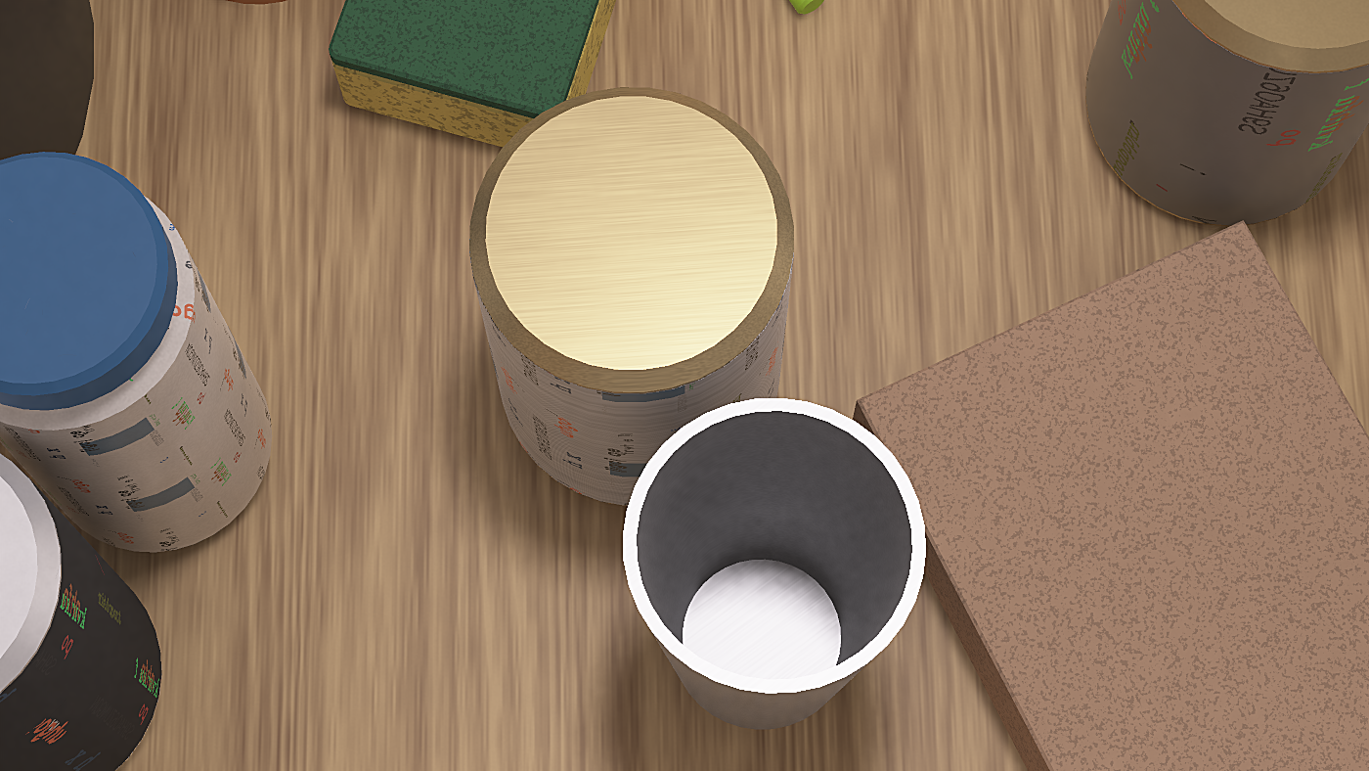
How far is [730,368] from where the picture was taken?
59.6cm

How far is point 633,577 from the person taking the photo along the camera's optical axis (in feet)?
1.891

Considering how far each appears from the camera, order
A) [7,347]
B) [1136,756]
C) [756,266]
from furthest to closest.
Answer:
1. [1136,756]
2. [756,266]
3. [7,347]

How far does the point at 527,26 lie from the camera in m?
0.693

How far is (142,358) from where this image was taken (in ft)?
1.854

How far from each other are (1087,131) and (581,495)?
0.563ft

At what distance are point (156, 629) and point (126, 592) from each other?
3.4 cm

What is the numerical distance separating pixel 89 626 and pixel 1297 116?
12.17 inches

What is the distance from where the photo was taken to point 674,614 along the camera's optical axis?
656 millimetres

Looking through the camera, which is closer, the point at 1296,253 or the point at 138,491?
the point at 138,491

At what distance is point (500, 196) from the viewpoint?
598mm

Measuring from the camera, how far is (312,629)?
2.232ft

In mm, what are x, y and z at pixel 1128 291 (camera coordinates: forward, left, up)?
(678, -114, 24)

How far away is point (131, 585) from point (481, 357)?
4.29 inches

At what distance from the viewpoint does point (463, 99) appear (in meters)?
0.692

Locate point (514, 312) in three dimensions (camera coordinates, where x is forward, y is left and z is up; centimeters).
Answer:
(59.0, 3.8, 1.6)

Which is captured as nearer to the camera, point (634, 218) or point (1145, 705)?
point (634, 218)

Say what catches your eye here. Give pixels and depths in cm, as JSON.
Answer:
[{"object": "cup", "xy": [772, 556], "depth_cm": 67.9}, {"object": "jar", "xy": [119, 362], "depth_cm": 55.7}]
